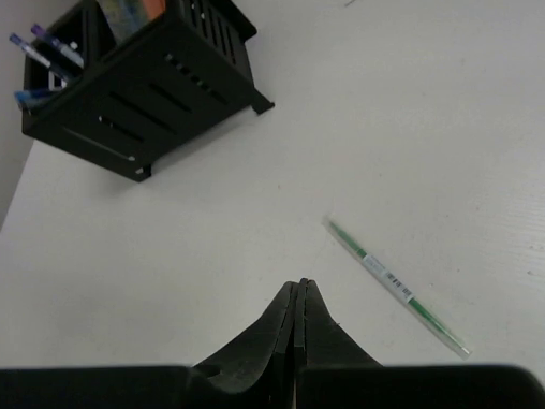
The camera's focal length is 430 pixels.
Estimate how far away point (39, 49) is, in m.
0.393
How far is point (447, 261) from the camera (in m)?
0.304
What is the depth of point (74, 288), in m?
0.488
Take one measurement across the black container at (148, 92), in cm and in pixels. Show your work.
Actual size ≈ 23.0 cm
Opposite edges: (31, 135), (243, 16)
Size in the image = √((243 − 31)² + (135 − 16)²) = 243 px
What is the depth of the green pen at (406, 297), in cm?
33.0
